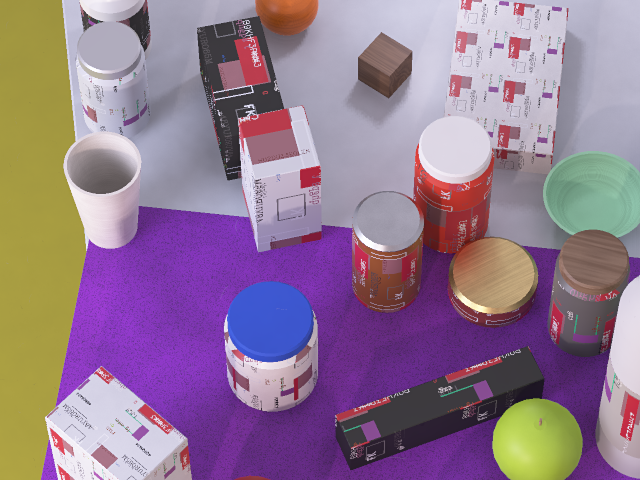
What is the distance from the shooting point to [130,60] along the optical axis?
2479 millimetres

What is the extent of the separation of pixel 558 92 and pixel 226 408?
0.465 meters

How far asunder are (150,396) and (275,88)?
1.073 ft

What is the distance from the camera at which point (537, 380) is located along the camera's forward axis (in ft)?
7.806

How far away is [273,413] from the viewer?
7.924 ft

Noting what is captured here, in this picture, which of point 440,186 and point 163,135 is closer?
point 440,186

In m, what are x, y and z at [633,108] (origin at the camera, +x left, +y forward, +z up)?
(-0.314, 2.591, 0.132)

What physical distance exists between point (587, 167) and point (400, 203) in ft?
0.791

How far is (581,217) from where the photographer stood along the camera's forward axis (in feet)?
8.269

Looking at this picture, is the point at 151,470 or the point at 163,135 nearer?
the point at 151,470

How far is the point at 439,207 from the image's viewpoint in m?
2.431

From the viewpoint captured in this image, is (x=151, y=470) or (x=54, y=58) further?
(x=54, y=58)

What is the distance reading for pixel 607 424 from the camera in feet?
7.670

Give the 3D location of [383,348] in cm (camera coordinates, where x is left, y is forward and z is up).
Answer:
(-6.0, 245.0, -10.3)

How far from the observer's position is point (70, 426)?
223.4cm

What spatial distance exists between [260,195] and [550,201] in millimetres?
295

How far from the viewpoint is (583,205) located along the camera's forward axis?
2.527m
